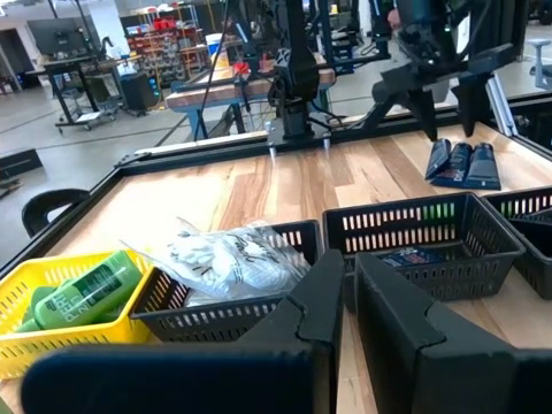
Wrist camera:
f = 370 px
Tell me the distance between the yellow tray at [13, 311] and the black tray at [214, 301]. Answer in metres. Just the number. 0.211
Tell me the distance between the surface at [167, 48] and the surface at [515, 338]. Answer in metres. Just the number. 4.449
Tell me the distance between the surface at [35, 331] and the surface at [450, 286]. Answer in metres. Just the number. 0.338
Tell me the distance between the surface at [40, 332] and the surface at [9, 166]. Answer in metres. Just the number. 4.331
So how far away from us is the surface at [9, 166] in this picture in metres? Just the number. 3.877
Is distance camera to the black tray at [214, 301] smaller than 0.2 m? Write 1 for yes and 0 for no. 0
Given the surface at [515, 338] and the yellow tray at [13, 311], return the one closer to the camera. surface at [515, 338]
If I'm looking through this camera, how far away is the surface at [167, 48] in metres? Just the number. 4.113
